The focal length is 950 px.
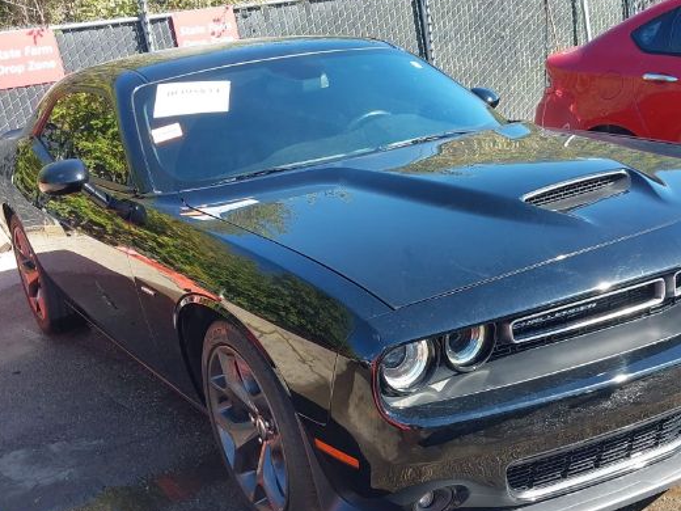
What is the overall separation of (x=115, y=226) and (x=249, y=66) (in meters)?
0.92

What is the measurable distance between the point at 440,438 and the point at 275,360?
612 mm

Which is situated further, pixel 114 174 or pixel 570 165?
pixel 114 174

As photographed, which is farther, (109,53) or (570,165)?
(109,53)

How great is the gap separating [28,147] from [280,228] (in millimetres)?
2923

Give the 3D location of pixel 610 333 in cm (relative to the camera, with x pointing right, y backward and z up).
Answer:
(76, -260, -22)

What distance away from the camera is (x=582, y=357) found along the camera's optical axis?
8.29 feet

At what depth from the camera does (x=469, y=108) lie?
4.38m

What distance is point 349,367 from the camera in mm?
2439

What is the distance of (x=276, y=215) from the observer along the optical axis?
3191mm

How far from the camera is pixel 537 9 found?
37.3 ft

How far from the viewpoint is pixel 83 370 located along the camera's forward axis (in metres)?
5.23

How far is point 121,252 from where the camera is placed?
3.87 metres

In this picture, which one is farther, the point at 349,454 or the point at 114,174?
the point at 114,174

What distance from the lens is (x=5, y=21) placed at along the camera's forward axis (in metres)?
13.1

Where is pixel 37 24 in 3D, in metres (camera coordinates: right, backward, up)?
(-3.95, -13.01, 3.01)

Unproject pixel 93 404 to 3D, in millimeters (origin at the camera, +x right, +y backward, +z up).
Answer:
(-1209, -4736, -733)

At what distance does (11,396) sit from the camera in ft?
16.4

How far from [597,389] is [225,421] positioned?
1401 mm

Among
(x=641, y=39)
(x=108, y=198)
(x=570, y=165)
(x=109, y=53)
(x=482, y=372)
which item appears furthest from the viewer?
(x=109, y=53)

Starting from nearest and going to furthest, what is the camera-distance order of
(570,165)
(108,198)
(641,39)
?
(570,165) < (108,198) < (641,39)

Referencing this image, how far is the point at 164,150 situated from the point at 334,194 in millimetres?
883

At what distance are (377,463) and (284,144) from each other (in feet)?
5.65
